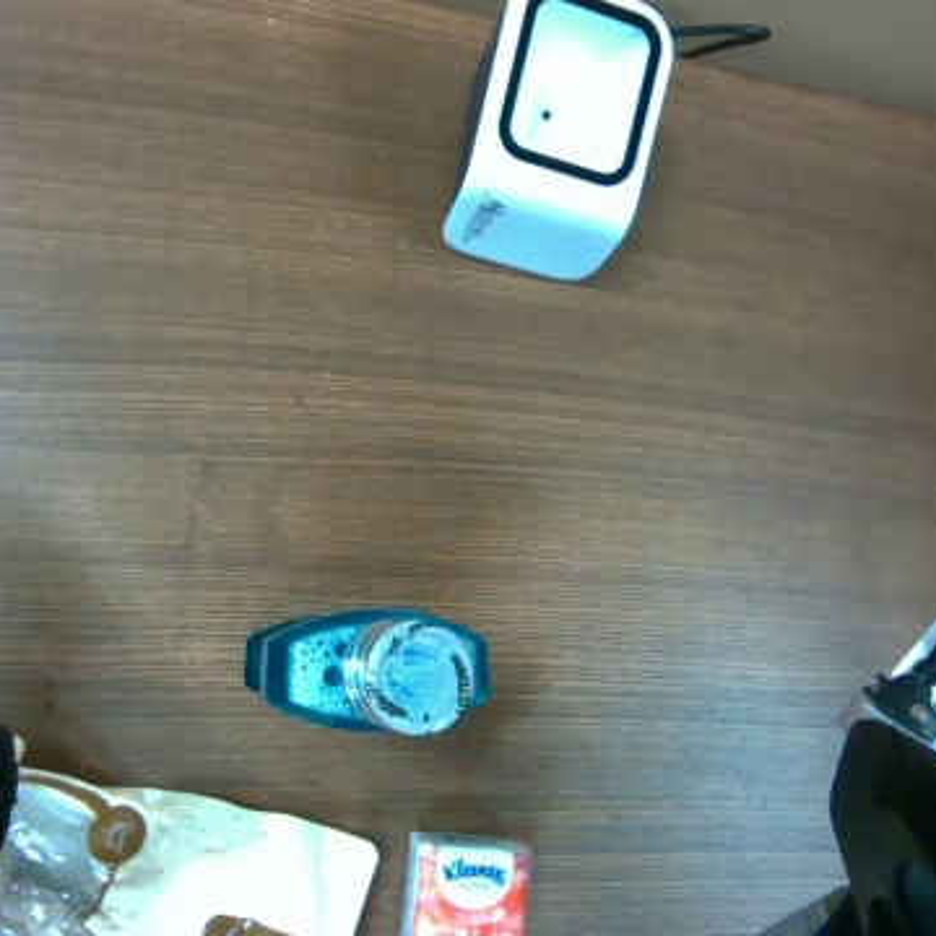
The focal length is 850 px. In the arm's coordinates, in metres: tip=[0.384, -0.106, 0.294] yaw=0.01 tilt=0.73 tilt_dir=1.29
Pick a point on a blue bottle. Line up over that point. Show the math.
Blue bottle: pixel (380, 666)
Where the gripper would land: (242, 696)
Offset right in the image: about 0.025 m
Offset up in the image: about 0.013 m
Image right, in the arm's axes = (cos(yaw), sin(yaw)) = (cos(0.01), sin(0.01)) = (1.000, 0.010)
Image up, in the arm's axes = (-sin(yaw), cos(yaw)) = (-0.010, 1.000)
Move = offset right * image right + offset up * image up = 0.025 * (1.000, 0.010) + 0.013 * (-0.010, 1.000) = (0.025, 0.013) m
New position = tip + move = (0.384, -0.106) + (0.025, 0.013) = (0.409, -0.093) m
Length of the move = sqrt(0.025^2 + 0.013^2) = 0.028 m
Already lined up (within 0.02 m)? 0.028 >= 0.02, so no
